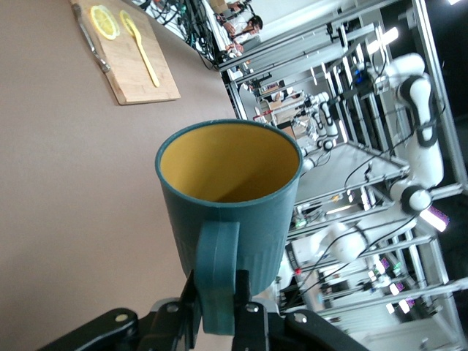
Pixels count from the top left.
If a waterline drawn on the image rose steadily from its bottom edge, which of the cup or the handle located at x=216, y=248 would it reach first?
the handle
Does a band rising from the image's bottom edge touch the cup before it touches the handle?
no
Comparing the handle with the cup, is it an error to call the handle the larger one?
yes
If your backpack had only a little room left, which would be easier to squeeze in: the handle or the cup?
the handle
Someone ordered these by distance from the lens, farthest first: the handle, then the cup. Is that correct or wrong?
wrong
